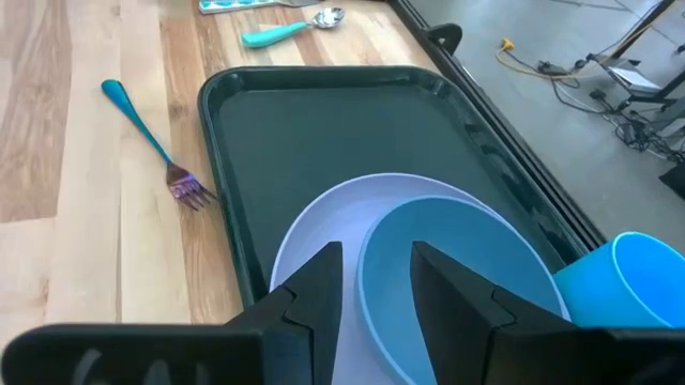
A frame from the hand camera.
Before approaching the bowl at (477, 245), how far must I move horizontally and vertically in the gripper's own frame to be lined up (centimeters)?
Shift 10.2 centimeters right and 8.8 centimeters down.
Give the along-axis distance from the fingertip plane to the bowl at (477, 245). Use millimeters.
Something like 164 millimeters.
